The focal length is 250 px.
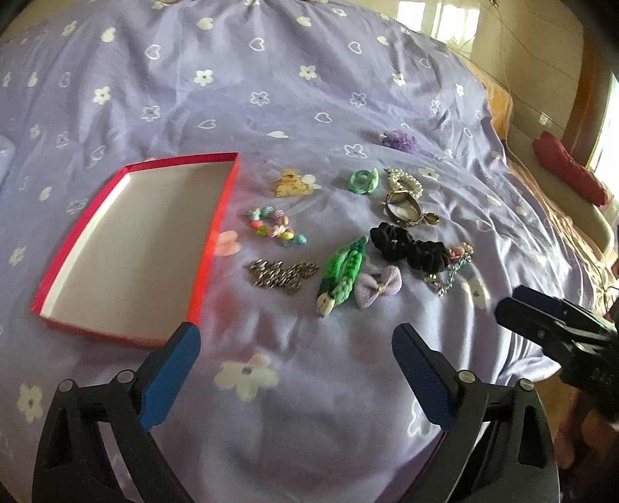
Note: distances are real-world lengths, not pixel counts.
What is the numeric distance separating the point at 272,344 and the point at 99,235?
0.900 ft

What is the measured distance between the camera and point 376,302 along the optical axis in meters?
0.207

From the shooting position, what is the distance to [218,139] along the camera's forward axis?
0.380 metres

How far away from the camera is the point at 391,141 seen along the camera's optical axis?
17.65 inches

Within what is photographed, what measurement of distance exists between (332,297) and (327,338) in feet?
0.105

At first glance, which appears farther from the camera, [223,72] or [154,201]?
[223,72]

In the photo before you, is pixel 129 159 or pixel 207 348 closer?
pixel 207 348

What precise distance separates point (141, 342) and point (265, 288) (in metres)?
0.115

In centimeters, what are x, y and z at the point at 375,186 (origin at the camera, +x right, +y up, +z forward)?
(9.0, 8.8, 31.8)

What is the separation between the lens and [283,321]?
7.48 inches

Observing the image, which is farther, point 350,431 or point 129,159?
point 129,159

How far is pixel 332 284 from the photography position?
0.208 meters

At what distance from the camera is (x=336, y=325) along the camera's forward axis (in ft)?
0.621

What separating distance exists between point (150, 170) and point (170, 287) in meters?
0.246

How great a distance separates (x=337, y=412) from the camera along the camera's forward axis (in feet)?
0.423

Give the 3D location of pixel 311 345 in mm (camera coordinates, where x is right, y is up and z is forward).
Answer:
(2, -71, 177)

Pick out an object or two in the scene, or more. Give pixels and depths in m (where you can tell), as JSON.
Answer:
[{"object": "bead bracelet", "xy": [276, 228]}, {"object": "shallow red box", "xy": [212, 234], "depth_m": 0.223}, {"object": "purple bedspread", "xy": [268, 95], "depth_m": 0.470}, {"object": "small lilac bow", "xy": [377, 290], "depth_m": 0.205}, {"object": "yellow hair clip", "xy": [288, 186], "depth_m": 0.302}, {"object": "silver chain", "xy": [284, 272]}]

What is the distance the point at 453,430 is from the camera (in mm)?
45
